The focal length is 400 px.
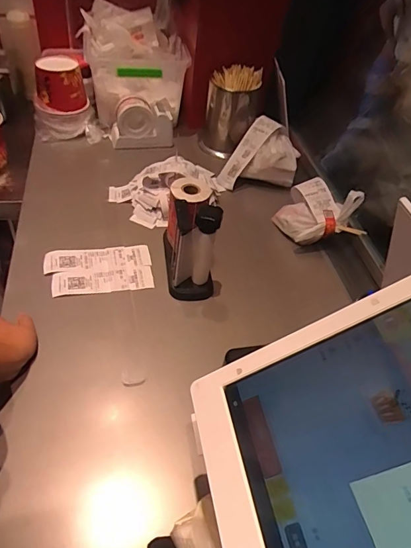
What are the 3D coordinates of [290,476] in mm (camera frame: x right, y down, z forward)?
(64, 153, 298)

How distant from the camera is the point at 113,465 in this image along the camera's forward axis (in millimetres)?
490

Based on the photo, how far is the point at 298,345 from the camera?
341 mm

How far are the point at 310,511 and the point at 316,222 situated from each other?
57.7cm

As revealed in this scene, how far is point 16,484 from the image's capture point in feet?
1.50

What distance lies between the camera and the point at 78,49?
1.16 metres

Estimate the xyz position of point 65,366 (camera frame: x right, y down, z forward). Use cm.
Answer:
(-20.9, 13.8, 58.0)

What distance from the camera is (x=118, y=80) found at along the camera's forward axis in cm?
103.0

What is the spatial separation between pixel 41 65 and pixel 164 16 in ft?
1.13

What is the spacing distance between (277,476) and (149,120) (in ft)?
2.92

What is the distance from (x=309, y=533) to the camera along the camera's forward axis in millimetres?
273

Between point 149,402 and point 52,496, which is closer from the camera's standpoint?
point 52,496

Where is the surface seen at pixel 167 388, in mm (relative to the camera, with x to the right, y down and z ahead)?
(-56, 166, 571)

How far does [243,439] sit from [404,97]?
1.13 meters

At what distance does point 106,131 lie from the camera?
3.425 ft

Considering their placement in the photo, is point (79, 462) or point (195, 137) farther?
point (195, 137)

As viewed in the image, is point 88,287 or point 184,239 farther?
point 88,287

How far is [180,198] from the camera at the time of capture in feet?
2.15

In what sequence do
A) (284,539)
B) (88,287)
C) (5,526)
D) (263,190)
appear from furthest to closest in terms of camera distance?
(263,190) → (88,287) → (5,526) → (284,539)

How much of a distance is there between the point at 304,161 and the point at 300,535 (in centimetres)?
91.9

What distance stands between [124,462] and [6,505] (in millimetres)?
140

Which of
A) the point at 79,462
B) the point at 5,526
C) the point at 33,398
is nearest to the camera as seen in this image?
the point at 5,526

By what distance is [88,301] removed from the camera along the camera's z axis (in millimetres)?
666
